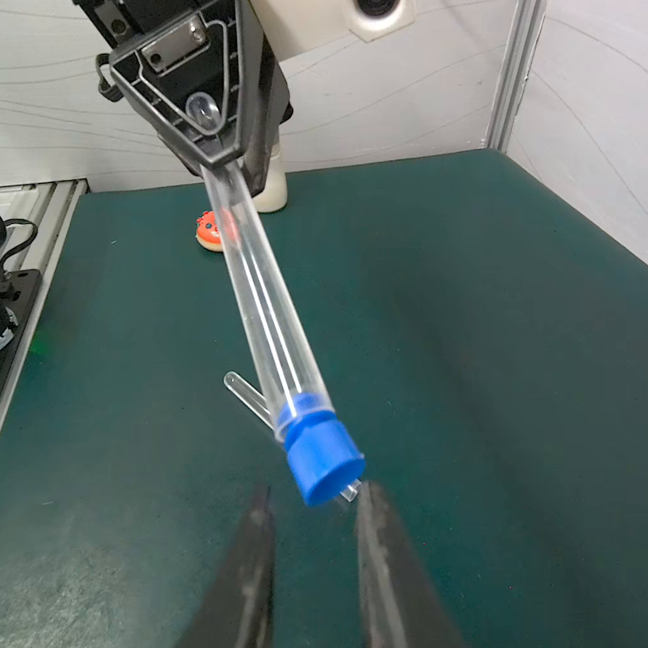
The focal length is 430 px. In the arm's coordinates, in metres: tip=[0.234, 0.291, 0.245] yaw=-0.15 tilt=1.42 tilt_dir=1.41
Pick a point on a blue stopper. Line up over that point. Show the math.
Blue stopper: at (324, 462)
Spot straight below the gripper: (314, 510)
Gap right in the image ~ 0.001 m
Gap up in the image ~ 0.005 m
Image right, in the arm's axes = (cos(yaw), sin(yaw)) = (cos(-0.15), sin(-0.15)) = (0.989, -0.149)
Image up, in the arm's axes = (-sin(yaw), cos(yaw)) = (0.149, 0.989)
Move = gap right * image right + gap up * image up = 0.001 * (0.989, -0.149) + 0.005 * (0.149, 0.989) = (0.002, 0.005) m
Goal = tip + move = (0.234, 0.291) + (0.002, 0.005) = (0.236, 0.296) m
Length of the move = sqrt(0.002**2 + 0.005**2) = 0.005 m
Lined up before the move (within 0.02 m)? 0.005 < 0.02, so yes
